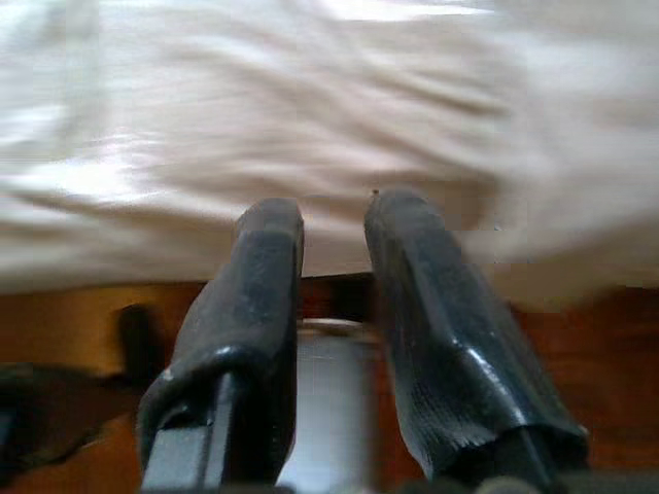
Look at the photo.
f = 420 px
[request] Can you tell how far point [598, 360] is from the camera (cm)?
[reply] Its depth is about 90.6 centimeters.
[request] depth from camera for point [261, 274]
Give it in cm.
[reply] That's 6.1 centimeters.
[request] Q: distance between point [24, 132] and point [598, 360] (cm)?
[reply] My estimate is 107.9 centimeters.
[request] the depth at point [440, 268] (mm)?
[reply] Close to 63 millimeters.
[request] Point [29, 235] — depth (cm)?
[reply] The depth is 22.6 centimeters.
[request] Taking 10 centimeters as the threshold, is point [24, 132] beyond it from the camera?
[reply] yes
